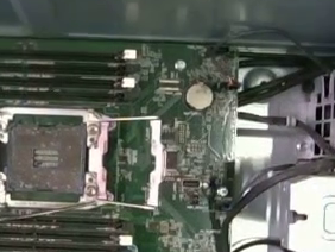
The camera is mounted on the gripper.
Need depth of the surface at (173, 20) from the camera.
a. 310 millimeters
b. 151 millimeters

a

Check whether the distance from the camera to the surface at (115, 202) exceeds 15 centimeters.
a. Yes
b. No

a

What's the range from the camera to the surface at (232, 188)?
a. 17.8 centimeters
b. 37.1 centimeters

b

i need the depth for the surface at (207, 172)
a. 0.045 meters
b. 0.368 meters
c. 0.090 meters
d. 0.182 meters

b

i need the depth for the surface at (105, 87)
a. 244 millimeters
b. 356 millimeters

b

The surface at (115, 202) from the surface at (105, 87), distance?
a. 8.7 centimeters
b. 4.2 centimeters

a

